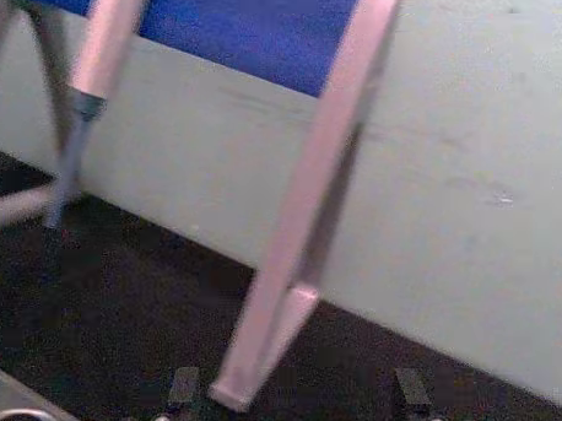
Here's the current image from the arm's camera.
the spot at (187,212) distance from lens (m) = 0.505
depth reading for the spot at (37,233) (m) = 0.440
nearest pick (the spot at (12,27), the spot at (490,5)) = spot at (490,5)
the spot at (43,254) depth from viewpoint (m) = 0.415
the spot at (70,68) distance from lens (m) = 0.439
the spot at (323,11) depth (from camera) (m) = 0.283
